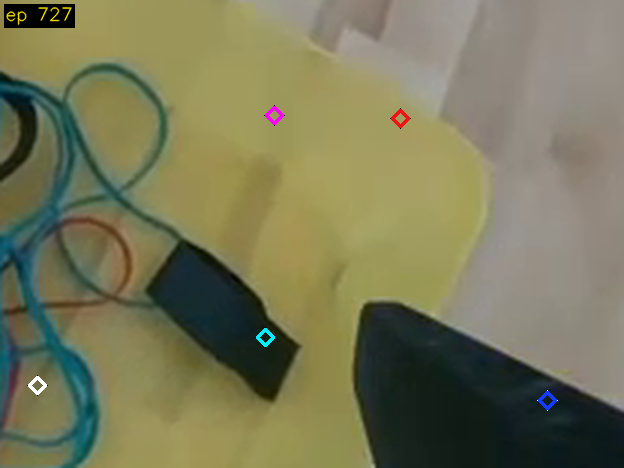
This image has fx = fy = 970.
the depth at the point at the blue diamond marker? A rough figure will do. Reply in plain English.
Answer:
The point at the blue diamond marker appears at a camera distance of 9 centimeters.
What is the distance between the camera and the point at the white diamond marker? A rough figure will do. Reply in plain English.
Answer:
The depth of the point at the white diamond marker is 28 centimeters.
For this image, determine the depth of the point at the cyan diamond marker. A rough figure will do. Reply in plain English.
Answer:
The camera sees the point at the cyan diamond marker at a depth of 30 centimeters.
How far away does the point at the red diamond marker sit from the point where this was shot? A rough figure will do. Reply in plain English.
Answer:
The distance from the camera to the point at the red diamond marker is 28 centimeters.
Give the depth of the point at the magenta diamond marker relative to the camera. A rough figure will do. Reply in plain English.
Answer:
The range from the camera to the point at the magenta diamond marker is 32 centimeters.
